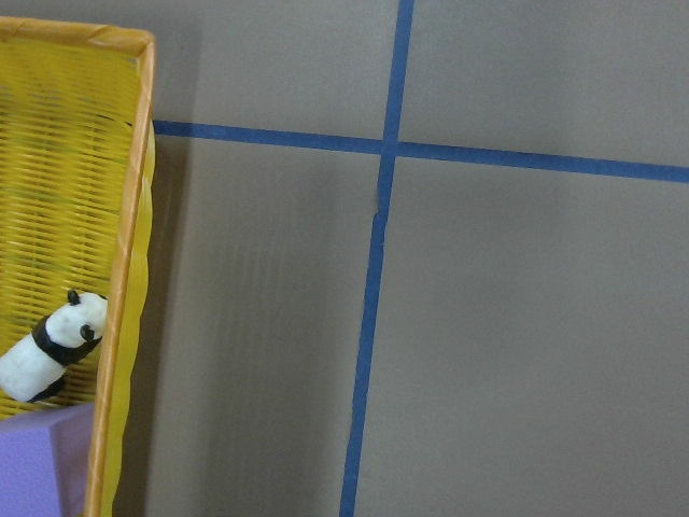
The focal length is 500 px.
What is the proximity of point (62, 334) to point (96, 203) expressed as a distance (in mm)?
97

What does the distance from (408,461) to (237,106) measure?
0.274 m

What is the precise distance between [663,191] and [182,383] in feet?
1.156

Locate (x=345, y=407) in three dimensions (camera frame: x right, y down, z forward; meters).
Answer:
(-0.001, 0.105, 0.345)

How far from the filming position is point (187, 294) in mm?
354

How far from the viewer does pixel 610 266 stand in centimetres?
32.9

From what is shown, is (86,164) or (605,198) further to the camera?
(86,164)

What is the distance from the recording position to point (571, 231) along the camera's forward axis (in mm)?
331

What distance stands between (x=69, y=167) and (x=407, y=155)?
9.38 inches

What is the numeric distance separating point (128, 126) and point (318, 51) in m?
0.141

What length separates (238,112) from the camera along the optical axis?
350 millimetres

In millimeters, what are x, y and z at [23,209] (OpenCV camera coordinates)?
(-231, -34, 355)

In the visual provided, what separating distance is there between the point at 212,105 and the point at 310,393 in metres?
0.214

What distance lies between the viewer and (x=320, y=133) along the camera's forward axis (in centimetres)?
34.6

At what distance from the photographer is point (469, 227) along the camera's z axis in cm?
33.7

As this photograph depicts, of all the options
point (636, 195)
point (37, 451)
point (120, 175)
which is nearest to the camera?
point (37, 451)

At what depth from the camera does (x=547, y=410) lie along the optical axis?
33.3cm

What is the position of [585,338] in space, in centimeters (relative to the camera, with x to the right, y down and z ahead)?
(15.9, 5.4, 33.1)

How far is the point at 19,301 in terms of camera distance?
355 mm

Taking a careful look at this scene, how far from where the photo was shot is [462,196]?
1.107ft

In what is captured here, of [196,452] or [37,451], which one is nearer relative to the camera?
[37,451]

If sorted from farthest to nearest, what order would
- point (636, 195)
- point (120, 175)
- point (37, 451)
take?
point (120, 175) > point (636, 195) > point (37, 451)
